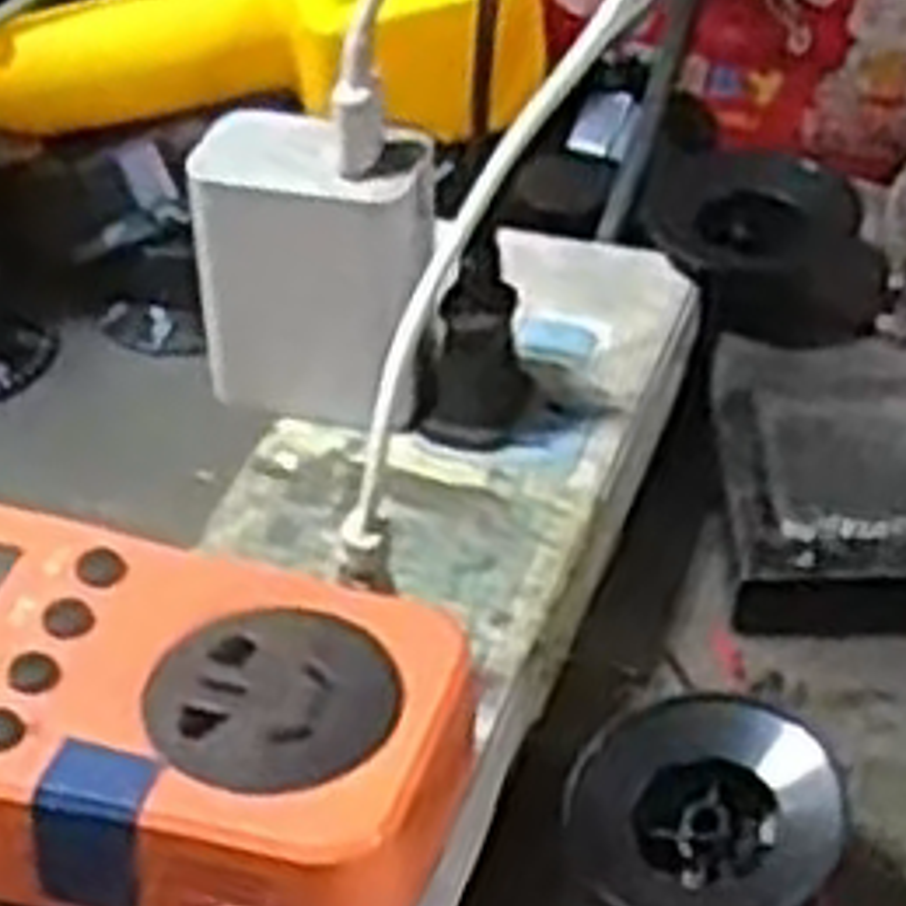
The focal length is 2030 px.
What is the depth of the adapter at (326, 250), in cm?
42.5
